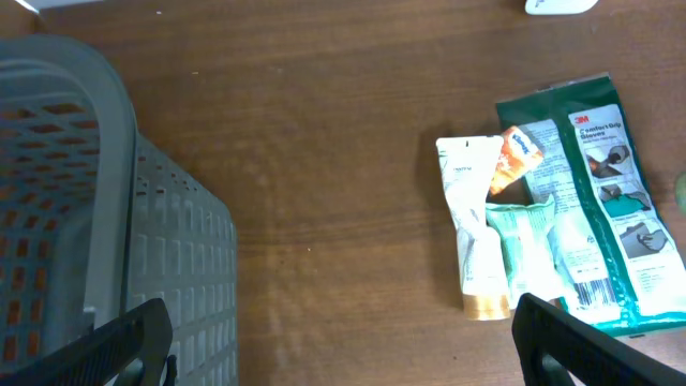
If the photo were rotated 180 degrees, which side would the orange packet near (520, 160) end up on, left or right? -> Left
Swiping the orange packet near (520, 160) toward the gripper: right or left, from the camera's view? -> Left
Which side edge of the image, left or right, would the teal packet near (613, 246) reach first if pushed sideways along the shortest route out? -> Right
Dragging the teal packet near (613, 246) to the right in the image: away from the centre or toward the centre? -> Away from the centre
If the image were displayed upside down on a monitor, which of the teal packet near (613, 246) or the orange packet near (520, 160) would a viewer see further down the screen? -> The orange packet
